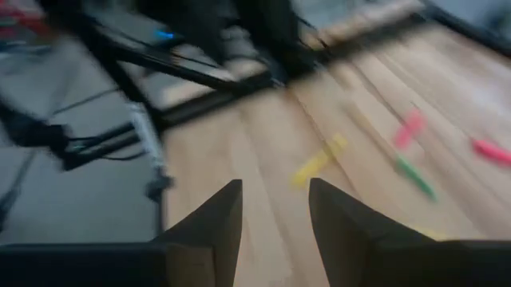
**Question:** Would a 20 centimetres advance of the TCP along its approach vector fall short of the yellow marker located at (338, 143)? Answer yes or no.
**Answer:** yes

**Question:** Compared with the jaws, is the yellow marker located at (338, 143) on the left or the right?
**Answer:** right

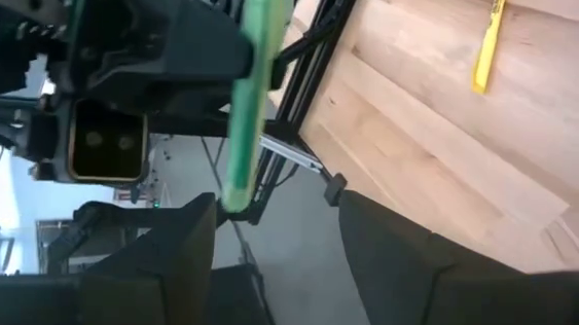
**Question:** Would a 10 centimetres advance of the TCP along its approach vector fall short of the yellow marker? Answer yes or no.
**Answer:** yes

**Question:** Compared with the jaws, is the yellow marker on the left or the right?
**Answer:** right

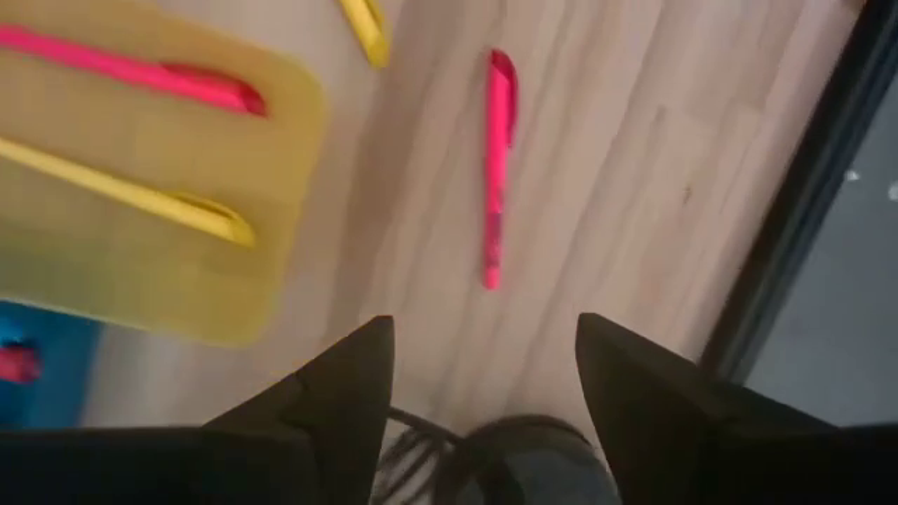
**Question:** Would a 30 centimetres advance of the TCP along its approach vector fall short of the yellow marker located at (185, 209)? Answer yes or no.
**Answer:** no

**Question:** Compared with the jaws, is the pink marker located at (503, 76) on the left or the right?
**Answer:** right

